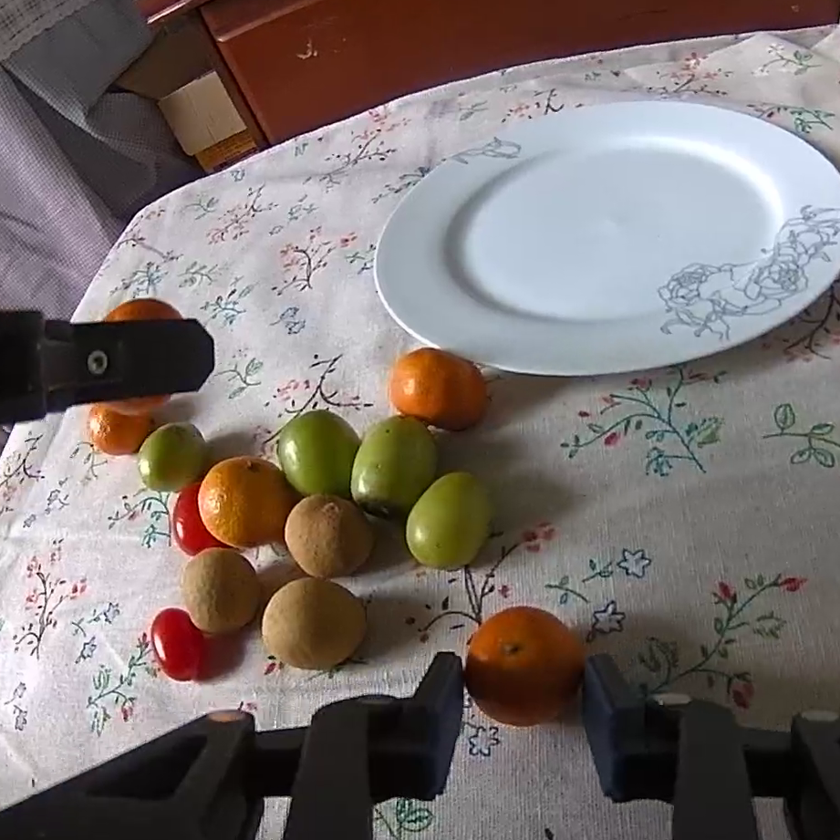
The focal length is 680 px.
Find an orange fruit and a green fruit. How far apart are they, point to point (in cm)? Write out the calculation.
Orange fruit: at (525, 660), depth: about 13.9 cm
Green fruit: at (449, 520), depth: about 19.5 cm
Offset in the image plane: about 3.5 cm
Depth offset = 19.5 - 13.9 = 5.6 cm
Distance = sqrt(offset in the image plane^2 + depth offset^2) = sqrt(3.5^2 + 5.6^2) = 6.6 cm
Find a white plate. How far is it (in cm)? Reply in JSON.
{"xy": [617, 236], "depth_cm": 26.5}
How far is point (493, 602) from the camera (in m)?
0.197
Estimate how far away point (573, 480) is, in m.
0.214
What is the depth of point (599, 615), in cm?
18.6
